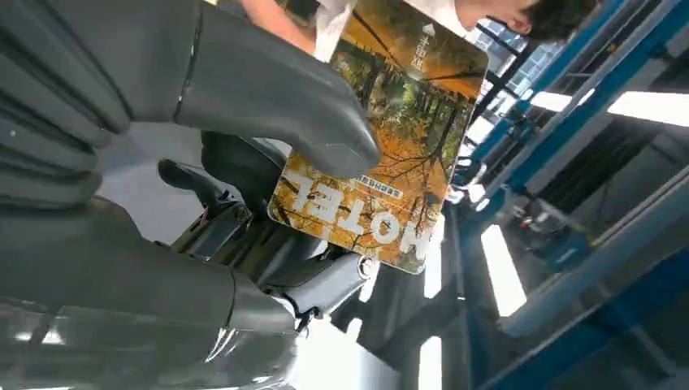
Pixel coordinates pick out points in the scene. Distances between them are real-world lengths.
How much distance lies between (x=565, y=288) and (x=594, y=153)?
1809mm

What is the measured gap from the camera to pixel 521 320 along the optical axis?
7.663ft

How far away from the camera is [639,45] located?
135.26 inches

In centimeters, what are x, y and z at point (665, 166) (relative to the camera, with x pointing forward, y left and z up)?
(277.3, -255.5, 24.5)

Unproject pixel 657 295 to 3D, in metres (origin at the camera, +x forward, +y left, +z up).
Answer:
(1.707, -1.532, -0.479)

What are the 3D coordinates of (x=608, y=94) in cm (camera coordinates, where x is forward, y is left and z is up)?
(369.3, -280.0, 109.4)

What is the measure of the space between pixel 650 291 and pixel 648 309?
0.10 m

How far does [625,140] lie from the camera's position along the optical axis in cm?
306.4

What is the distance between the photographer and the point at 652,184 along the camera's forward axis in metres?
2.79

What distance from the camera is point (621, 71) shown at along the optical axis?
3.57 meters

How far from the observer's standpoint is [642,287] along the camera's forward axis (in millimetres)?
1727

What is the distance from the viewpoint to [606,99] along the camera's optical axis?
12.188 feet

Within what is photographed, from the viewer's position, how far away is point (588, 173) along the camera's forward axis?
3.23m

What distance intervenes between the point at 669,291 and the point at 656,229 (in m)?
0.44

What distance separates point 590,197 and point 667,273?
5.106 feet

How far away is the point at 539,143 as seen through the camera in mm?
3963

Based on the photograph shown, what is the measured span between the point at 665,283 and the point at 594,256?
419 millimetres
